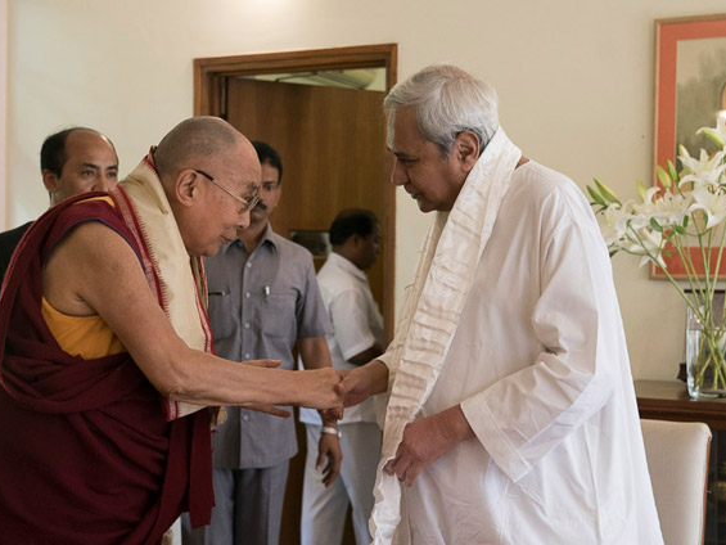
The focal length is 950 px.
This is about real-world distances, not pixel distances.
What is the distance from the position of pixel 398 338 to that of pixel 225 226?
1.42 feet

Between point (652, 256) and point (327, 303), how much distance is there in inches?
54.8

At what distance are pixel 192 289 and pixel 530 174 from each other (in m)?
0.68

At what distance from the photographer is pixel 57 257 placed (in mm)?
1673

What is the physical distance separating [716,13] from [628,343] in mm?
1139

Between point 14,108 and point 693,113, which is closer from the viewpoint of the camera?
point 693,113

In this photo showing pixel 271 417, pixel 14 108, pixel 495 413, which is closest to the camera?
pixel 495 413

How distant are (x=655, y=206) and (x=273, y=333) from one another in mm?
1239

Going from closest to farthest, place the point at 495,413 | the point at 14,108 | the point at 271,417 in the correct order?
the point at 495,413, the point at 271,417, the point at 14,108

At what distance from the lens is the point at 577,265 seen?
165cm

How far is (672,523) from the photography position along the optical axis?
2.02 metres

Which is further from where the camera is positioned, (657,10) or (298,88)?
(298,88)

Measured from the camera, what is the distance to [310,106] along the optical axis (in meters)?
4.57

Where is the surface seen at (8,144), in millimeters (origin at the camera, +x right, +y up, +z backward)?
(-1634, 589, -4293)

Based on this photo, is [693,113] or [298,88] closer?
[693,113]

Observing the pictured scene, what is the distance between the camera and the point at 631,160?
3.30 metres

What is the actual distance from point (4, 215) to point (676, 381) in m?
2.94

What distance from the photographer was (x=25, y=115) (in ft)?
14.0

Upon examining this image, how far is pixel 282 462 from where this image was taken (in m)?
3.04

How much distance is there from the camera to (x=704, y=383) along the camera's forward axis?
2829mm

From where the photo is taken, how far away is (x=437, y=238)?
1.95 meters

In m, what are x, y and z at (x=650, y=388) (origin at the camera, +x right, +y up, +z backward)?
(0.90, -0.36, -3.01)

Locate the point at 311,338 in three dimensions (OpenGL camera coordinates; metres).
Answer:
(-0.17, -0.22, -3.18)
